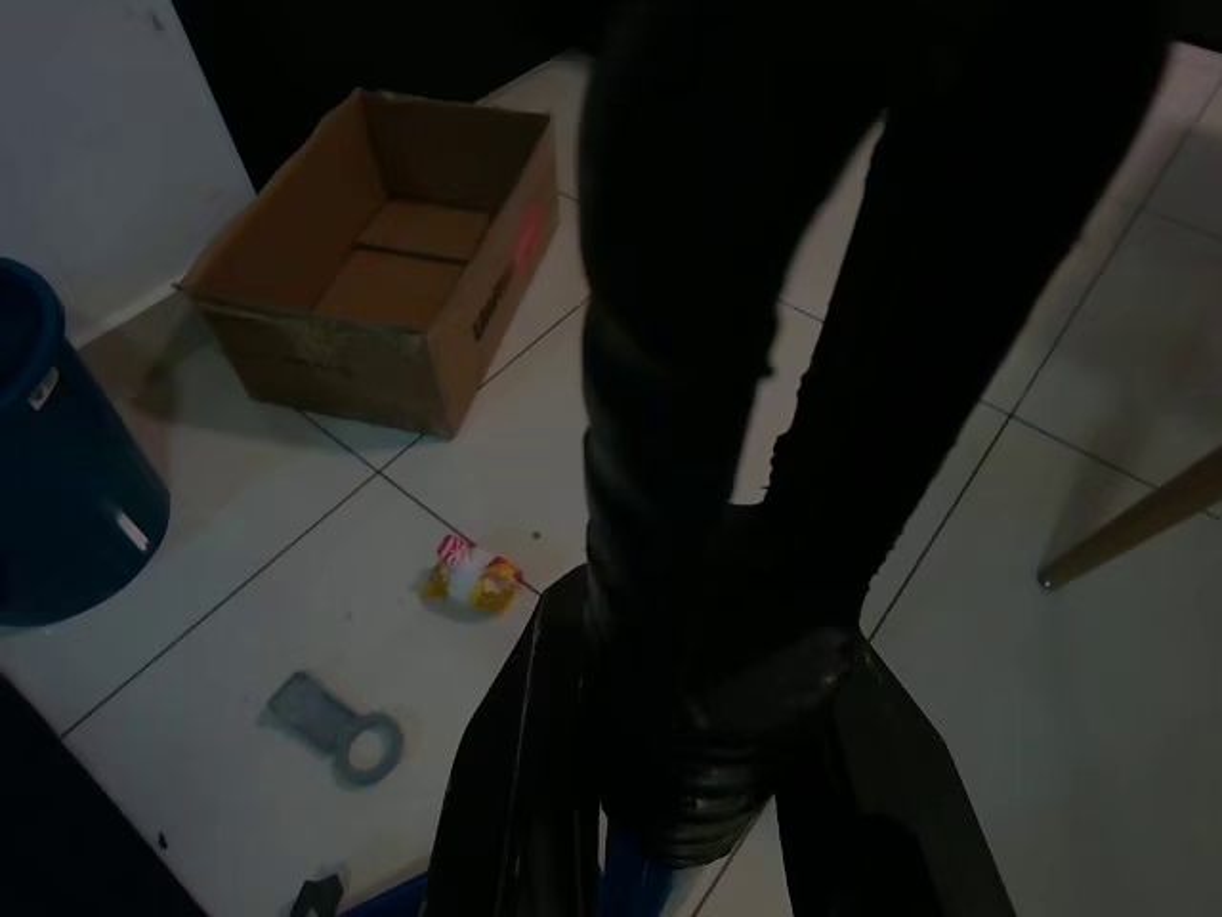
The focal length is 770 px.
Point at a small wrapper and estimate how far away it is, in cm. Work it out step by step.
Pixel: (468, 577)
Edges: (435, 565), (514, 594)
Size in the image = sqrt((514 - 435)^2 + (594 - 565)^2) = 84 px
Actual size: about 8.8 cm
Depth = focal length * actual size / size in the image = 770 * 8.8 / 84 = 80.7 cm
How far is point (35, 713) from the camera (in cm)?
77.4
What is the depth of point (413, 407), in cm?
92.2
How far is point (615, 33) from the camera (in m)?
0.046
